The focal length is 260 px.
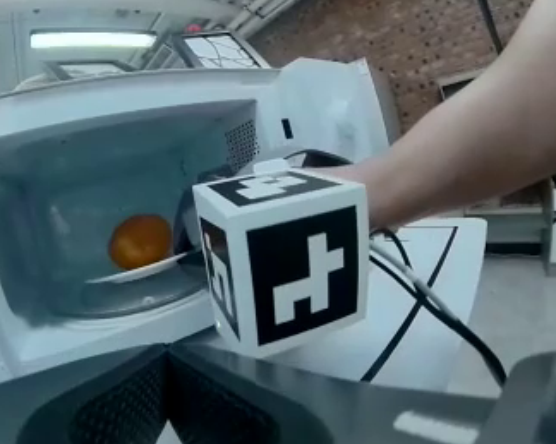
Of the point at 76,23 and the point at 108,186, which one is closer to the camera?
the point at 108,186

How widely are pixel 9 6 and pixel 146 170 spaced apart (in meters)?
2.264

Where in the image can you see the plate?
(136, 273)

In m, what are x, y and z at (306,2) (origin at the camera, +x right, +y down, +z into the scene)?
(0.472, -2.212, 2.347)

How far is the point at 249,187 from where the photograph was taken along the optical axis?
0.422 ft

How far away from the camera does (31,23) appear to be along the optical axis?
1.248m

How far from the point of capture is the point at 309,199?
4.18 inches

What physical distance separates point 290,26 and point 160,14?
138.7 centimetres

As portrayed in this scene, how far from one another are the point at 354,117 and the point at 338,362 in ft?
0.831

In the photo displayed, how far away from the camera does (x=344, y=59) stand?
2368 mm

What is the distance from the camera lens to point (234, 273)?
0.319 feet

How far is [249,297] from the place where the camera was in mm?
101

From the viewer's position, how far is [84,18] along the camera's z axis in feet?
5.273

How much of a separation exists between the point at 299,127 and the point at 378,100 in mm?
1773

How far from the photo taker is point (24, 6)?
97.3 cm

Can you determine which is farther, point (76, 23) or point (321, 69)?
point (76, 23)

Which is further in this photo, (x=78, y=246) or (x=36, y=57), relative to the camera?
(x=36, y=57)

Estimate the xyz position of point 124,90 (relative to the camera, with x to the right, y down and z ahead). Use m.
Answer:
(-0.119, -0.114, 0.175)
